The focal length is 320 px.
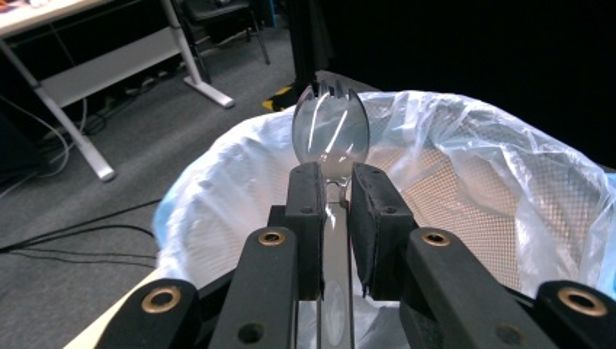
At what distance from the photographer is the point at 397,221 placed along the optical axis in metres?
0.08

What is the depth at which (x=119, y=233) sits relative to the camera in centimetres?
132.2

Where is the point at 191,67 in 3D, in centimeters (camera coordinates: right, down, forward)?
(-73.0, -66.7, 195.7)

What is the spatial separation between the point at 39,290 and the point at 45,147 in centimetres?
93.3

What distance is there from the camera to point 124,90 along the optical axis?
205.6 cm

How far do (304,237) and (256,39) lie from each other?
266.5cm

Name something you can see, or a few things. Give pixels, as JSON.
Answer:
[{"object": "clear plastic spork", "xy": [330, 134]}]

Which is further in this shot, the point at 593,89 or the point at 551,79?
the point at 551,79

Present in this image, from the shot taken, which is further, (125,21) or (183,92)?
(183,92)

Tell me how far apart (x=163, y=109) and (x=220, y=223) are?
1.97 m

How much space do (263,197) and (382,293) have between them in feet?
0.54

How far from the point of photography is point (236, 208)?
0.21m

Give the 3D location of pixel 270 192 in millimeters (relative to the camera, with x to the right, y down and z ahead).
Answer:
(-29, 14, 242)

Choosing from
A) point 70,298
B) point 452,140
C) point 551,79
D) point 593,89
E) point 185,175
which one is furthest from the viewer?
point 70,298

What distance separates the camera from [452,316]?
5.2 centimetres

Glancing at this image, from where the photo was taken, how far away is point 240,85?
2.04 m

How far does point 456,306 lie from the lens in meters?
0.05

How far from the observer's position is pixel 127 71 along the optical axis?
1764mm
